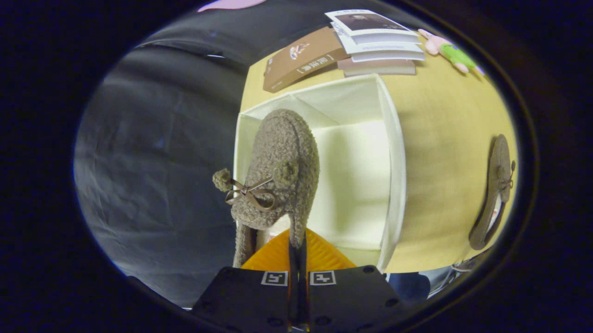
I'd like the distance from the camera to the spot at x=411, y=97. Report lengths in centimeters.
=> About 20.3 centimeters.
Which is nearer in depth, the spot at x=322, y=238 or the spot at x=328, y=124?
=> The spot at x=322, y=238 is in front.
Estimate the true distance between the spot at x=328, y=124 and the spot at x=230, y=116. Report lengths in centimeters.
=> Approximately 58.1 centimeters.
what's the real distance the spot at x=411, y=97 to the spot at x=350, y=186
Report lengths in centimeters.
=> About 24.6 centimeters apart.
How far away does the spot at x=230, y=116 sit from the point where this was shot? Report lengths in centimeters.
=> The spot at x=230, y=116 sits about 64.7 centimeters away.
